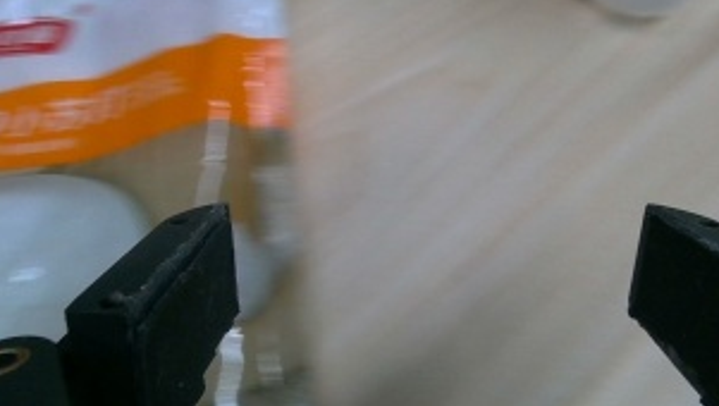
nearer the camera, the bag @ (63, 115) or point (180, 294) = Point (180, 294)
the bag @ (63, 115) to point (180, 294) straight line = 14.4 centimeters
point-to-point distance point (182, 294)–point (433, 244) = 10.8 centimeters
point (1, 91) → point (478, 70) length = 17.8 centimeters
point (299, 199) depth = 18.1 centimeters
point (543, 8) depth = 21.8 centimeters
point (478, 70) depth (from camera) = 20.4 centimeters
